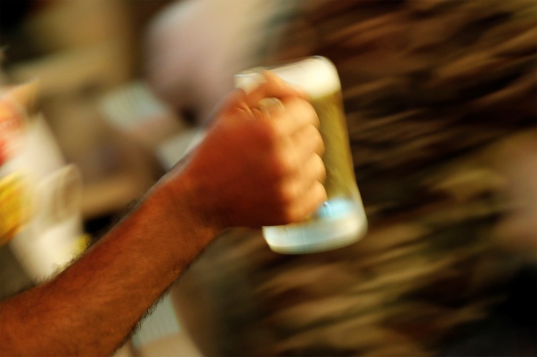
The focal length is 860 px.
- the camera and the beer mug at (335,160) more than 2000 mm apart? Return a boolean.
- false
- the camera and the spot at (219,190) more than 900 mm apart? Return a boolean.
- false
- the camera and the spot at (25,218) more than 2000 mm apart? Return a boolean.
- false
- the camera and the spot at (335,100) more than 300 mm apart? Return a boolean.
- true
